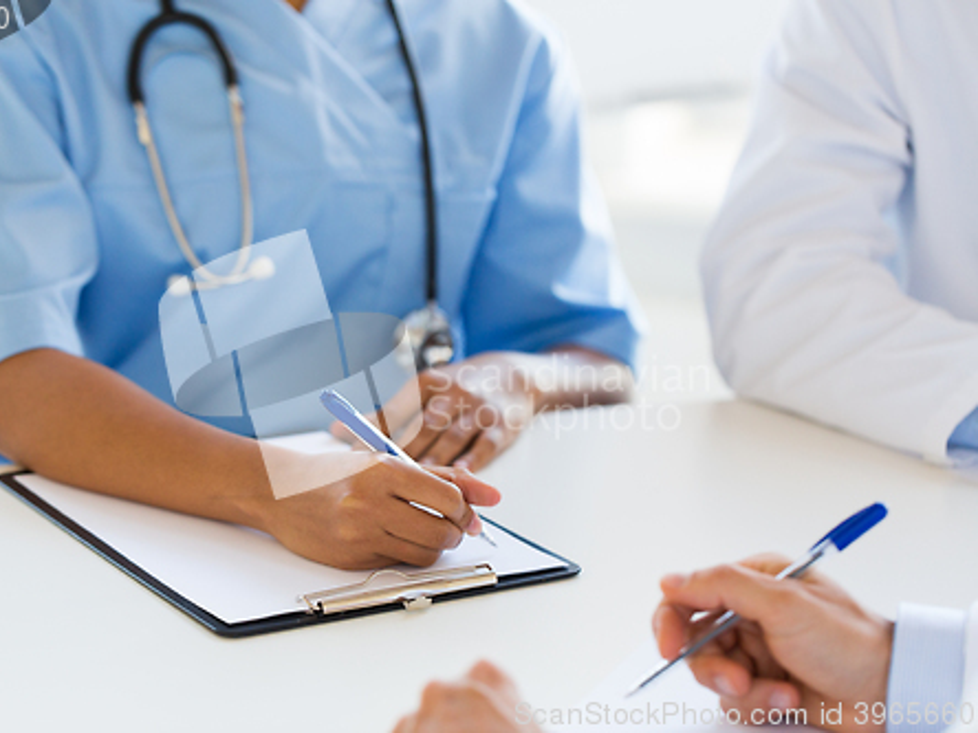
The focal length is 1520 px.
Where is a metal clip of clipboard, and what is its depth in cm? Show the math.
Location: (399, 588)
Endpoints: (305, 602), (494, 573)
Size in pixels = √((494 - 305)² + (602 - 573)²) = 191 px
Actual size ≈ 10.4 cm
Depth = focal length · actual size / size in pixels = 1520 · 10.4 / 191 = 82.8 cm
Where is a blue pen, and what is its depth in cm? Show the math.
Location: (787, 573)
Endpoints: (626, 696), (882, 505)
Size in pixels = √((882 - 626)² + (696 - 505)²) = 319 px
Actual size ≈ 15.6 cm
Depth = focal length · actual size / size in pixels = 1520 · 15.6 / 319 = 74.3 cm
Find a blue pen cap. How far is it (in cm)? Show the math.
Location: (855, 527)
Endpoints: (816, 546), (884, 507)
Size in pixels = √((884 - 816)² + (546 - 507)²) = 78 px
Actual size ≈ 3.9 cm
Depth = focal length · actual size / size in pixels = 1520 · 3.9 / 78 = 76.0 cm
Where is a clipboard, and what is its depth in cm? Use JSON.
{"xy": [309, 604], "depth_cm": 80.0}
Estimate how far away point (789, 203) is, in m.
1.19
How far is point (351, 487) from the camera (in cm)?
86.9
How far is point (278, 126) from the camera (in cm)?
121.0
